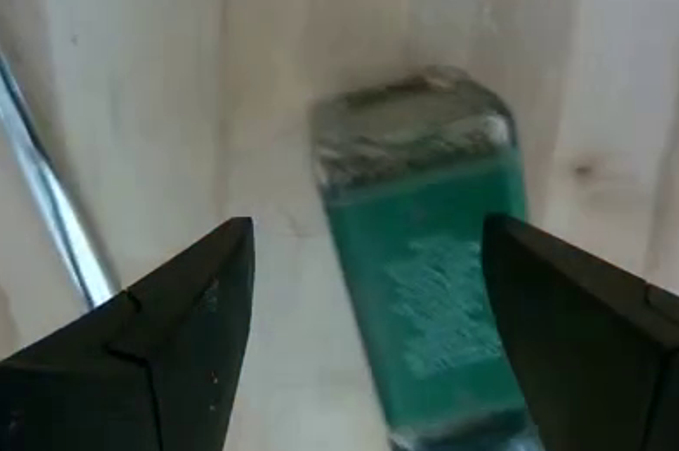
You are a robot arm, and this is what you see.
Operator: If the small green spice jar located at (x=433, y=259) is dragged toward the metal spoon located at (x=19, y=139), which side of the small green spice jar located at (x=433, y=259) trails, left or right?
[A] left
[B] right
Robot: B
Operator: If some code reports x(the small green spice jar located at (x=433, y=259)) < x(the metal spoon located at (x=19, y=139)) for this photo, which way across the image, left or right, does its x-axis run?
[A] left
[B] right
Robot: A
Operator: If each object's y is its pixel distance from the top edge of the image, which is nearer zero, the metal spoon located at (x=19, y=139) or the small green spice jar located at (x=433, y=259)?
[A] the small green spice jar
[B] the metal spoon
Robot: B
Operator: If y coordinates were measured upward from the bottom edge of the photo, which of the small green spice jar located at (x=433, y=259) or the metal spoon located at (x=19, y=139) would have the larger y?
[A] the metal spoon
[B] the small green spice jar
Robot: A
